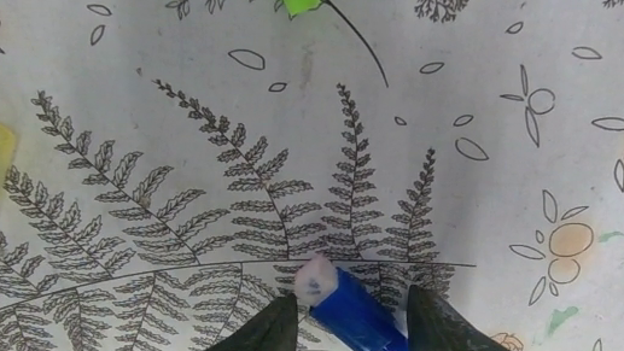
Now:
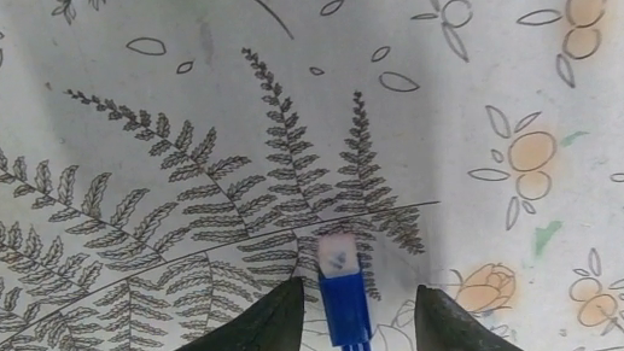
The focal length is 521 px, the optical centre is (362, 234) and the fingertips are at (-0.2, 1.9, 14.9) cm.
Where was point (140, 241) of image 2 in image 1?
[180, 239]
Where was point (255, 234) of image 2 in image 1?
[294, 257]
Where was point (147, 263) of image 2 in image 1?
[181, 261]
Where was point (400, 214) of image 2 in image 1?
[436, 269]
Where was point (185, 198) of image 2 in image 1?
[238, 208]
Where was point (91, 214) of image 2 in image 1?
[140, 201]
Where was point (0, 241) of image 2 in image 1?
[39, 207]
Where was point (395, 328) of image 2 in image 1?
out of view
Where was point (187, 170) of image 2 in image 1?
[249, 183]
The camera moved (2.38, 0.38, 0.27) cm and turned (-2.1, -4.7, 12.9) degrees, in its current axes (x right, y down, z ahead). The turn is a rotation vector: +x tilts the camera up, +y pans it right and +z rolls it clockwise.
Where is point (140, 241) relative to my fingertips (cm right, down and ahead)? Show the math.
Match in image 1: (180, 239)
Lens distortion: small
Without the rotation = (180, 239) rotated by (2.1, 4.7, -12.9) degrees = (230, 255)
Shift in x = 230 - 140 = 90 px
Pixels from centre = 230 - 362 = -132 px
Depth = (focal length · move right - pixels from centre · move ahead) / shift = (521 · 2.38 - (-132) · 0.27) / 90 = (1239.98 - (-35.64)) / 90 = 1275.62 / 90 = 14.2 cm
Right of the camera = (x - centre x) · depth / focal length = (140 - 362) · 14.2 / 521 = -6.1 cm
Down from the camera = (y - centre y) · depth / focal length = (241 - 234) · 14.2 / 521 = 0.2 cm
From the fingertips = (right, down, depth) - fingertips = (-6.1, 0.2, 14.2) - (-0.2, 1.9, 14.9) = (-5.9, -1.7, -0.7) cm
Would closing now pinch that exact spot? no
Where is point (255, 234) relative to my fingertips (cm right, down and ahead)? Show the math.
Match in image 1: (294, 257)
Lens distortion: small
Without the rotation = (294, 257) rotated by (2.1, 4.7, -12.9) degrees = (341, 248)
Shift in x = 341 - 255 = 86 px
Pixels from centre = 341 - 362 = -21 px
Depth = (focal length · move right - pixels from centre · move ahead) / shift = (521 · 2.38 - (-21) · 0.27) / 86 = (1239.98 - (-5.67)) / 86 = 1245.65 / 86 = 14.5 cm
Right of the camera = (x - centre x) · depth / focal length = (255 - 362) · 14.5 / 521 = -3.0 cm
Down from the camera = (y - centre y) · depth / focal length = (234 - 234) · 14.5 / 521 = 0.0 cm
From the fingertips = (right, down, depth) - fingertips = (-3.0, 0.0, 14.5) - (-0.2, 1.9, 14.9) = (-2.8, -1.9, -0.4) cm
Would closing now pinch that exact spot? maybe
